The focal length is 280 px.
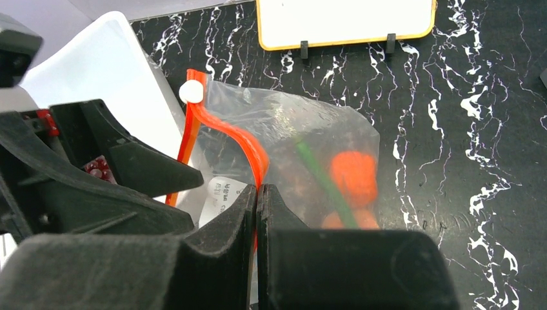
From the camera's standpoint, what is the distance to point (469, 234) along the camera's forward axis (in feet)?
1.208

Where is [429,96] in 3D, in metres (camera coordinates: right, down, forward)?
(0.247, -0.097, 0.441)

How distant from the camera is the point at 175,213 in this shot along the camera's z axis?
177mm

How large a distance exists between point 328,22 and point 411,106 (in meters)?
0.201

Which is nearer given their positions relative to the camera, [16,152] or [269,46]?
[16,152]

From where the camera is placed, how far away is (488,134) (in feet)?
1.311

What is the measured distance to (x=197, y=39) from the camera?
0.630m

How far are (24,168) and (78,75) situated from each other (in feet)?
1.683

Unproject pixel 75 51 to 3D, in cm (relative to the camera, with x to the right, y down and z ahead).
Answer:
(-37.5, -20.2, 52.4)

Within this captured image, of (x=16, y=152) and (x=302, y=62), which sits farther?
(x=302, y=62)

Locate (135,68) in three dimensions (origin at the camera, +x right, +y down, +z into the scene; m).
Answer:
(-0.295, -0.190, 0.595)

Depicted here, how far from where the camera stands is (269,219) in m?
0.094

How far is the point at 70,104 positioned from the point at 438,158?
0.447 m

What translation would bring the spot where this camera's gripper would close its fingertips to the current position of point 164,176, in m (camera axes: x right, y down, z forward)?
(-0.091, 0.000, 0.104)

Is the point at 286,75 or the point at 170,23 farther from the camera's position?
the point at 170,23

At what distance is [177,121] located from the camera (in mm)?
405

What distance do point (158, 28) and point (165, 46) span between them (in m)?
0.067

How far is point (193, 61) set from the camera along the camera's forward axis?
0.612 metres

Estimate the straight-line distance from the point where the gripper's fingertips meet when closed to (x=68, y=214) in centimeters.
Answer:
11.4

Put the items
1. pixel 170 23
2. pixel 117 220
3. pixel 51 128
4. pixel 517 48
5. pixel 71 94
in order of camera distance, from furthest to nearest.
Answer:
pixel 170 23
pixel 71 94
pixel 517 48
pixel 51 128
pixel 117 220

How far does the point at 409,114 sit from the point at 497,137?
0.393 ft

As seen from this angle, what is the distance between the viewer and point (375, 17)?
18.24 inches

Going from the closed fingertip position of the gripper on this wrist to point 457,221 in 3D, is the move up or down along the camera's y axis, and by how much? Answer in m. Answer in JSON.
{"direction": "down", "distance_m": 0.069}

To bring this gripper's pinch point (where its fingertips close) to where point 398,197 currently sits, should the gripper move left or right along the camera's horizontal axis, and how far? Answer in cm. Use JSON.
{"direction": "right", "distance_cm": 19.1}

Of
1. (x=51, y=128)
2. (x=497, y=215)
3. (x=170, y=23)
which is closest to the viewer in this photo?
(x=51, y=128)

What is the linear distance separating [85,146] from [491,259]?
18.45 inches

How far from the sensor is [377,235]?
0.034m
